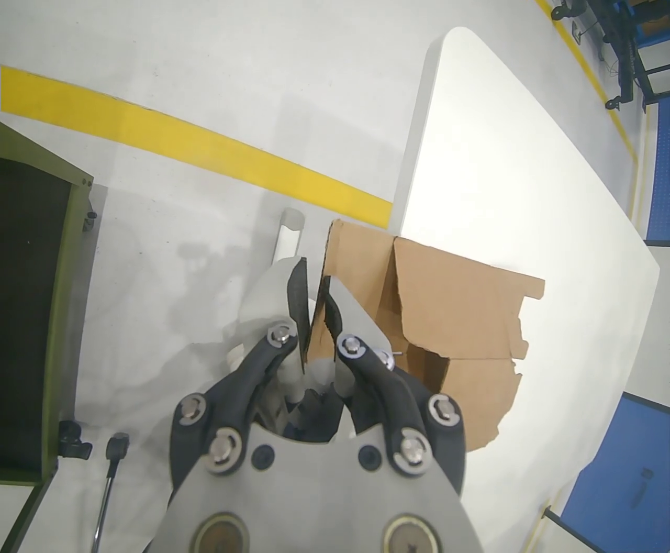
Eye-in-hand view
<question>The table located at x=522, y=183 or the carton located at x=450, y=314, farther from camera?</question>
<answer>the table</answer>
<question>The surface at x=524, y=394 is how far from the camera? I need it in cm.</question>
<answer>28.7 centimetres</answer>
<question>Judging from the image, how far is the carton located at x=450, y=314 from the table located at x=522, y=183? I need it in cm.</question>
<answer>15.3 centimetres</answer>
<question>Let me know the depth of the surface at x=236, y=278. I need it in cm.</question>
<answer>72.4 centimetres</answer>
